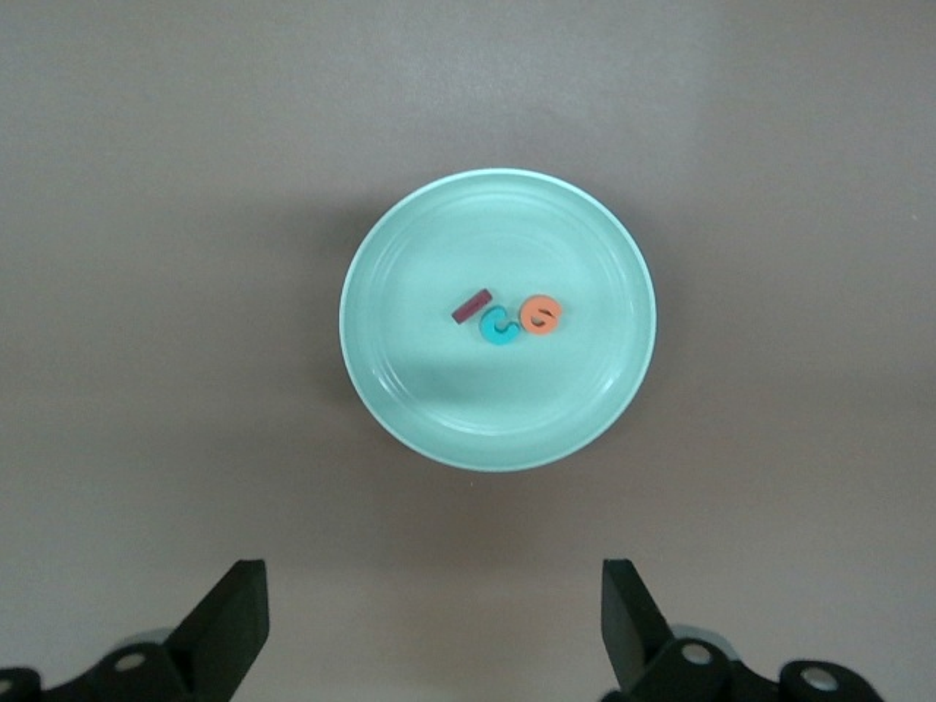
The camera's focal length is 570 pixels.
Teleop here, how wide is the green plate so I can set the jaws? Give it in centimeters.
I'd put it at 19.5cm.

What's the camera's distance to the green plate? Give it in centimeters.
The camera is 38.9cm from the green plate.

